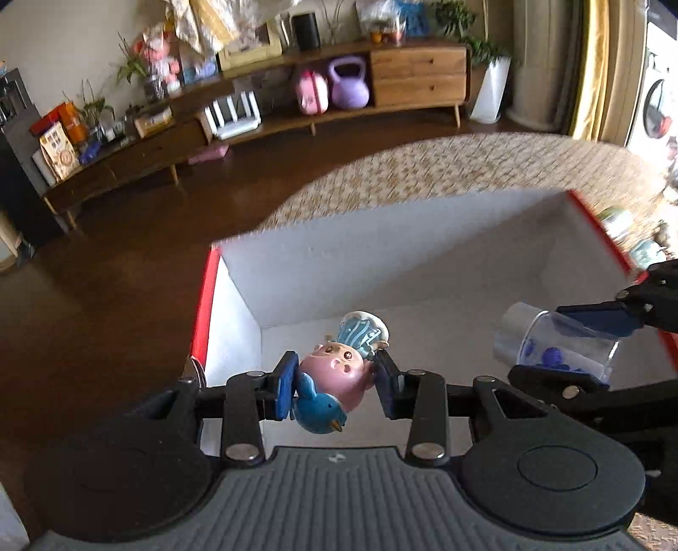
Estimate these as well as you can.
Is the wooden sideboard near (x=382, y=76) in excess of 2 feet from the lens?
(1) Yes
(2) No
(1)
Is the distance from the camera to the spot at pixel (x=337, y=320) greater than the distance to the purple kettlebell near (x=348, y=83)?
(1) Yes
(2) No
(2)
Camera distance of the spot at pixel (x=150, y=190)?
(1) 9.2 feet
(2) 5.1 feet
(2)
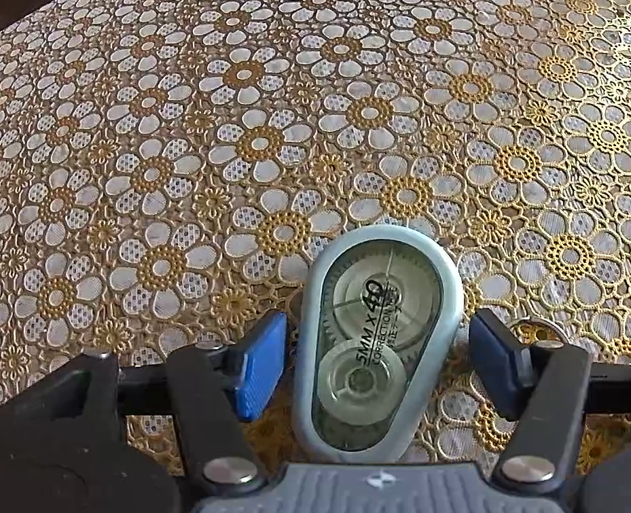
Is the flowered tablecloth near (x=318, y=86) in excess of 1 foot from the lens?
(1) No
(2) Yes
(1)
Is the distance from the camera to the spot at pixel (x=228, y=52) greater than the distance to the pale blue correction tape dispenser near (x=379, y=344)?
(1) Yes
(2) No
(1)
Camera distance of the spot at pixel (x=47, y=126)?
(1) 3.3 feet
(2) 0.4 feet
(3) 0.8 feet
(4) 1.6 feet
(3)
